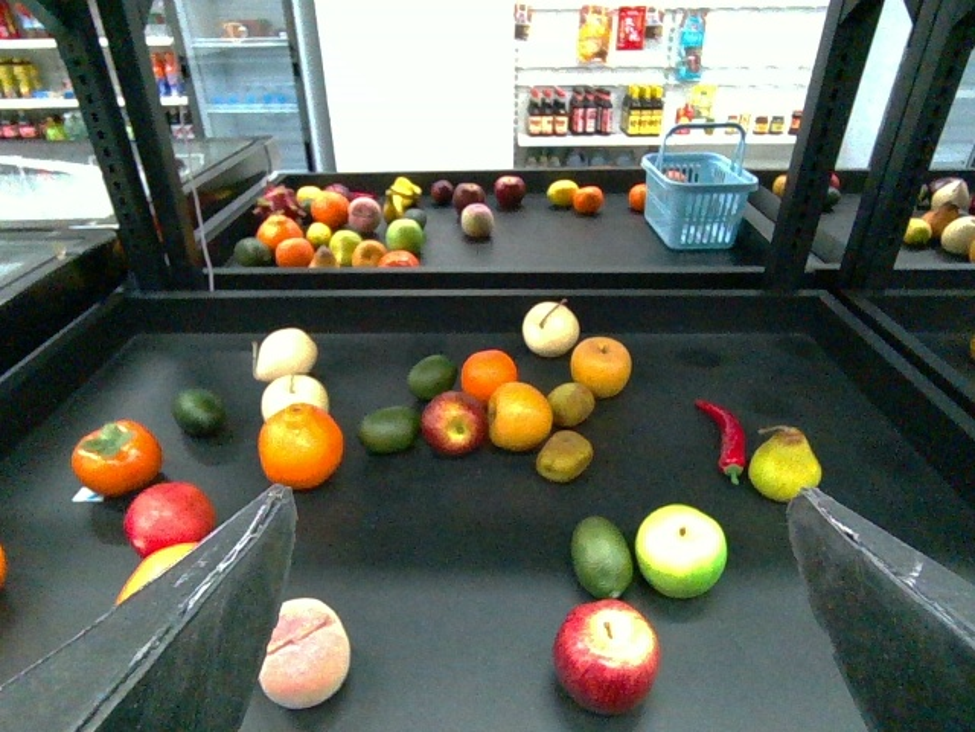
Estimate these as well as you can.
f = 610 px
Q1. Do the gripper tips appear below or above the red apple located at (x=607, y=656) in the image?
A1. Above

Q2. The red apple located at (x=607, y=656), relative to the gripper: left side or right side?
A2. Right

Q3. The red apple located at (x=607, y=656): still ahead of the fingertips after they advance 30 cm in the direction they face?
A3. No

